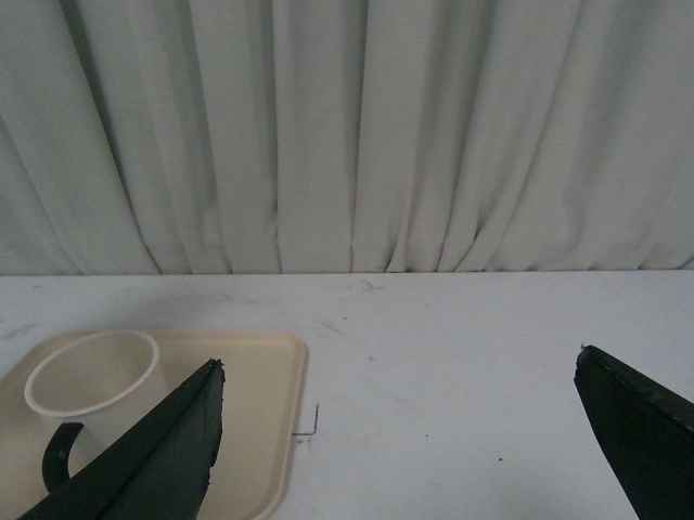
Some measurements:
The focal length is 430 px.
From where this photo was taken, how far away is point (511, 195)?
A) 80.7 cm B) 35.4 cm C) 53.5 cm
C
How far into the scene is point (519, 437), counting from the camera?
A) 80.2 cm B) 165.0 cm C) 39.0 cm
C
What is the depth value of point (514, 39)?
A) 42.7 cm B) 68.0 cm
A
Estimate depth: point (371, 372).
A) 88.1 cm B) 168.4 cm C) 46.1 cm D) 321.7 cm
C
